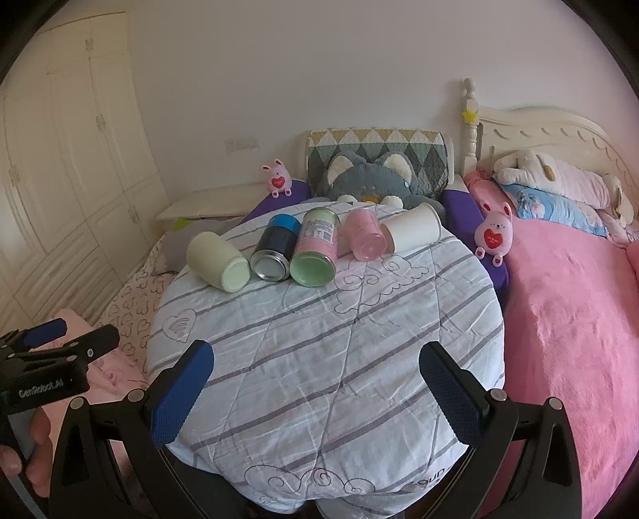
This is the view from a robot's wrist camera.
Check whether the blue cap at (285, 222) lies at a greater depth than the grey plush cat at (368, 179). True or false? False.
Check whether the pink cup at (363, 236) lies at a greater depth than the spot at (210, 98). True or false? False.
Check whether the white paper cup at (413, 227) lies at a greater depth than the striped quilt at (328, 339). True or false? True.
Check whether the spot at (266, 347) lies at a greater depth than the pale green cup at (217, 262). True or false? False.
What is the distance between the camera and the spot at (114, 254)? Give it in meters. 1.427 meters.
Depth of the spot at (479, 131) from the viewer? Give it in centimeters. 85.9 centimeters.
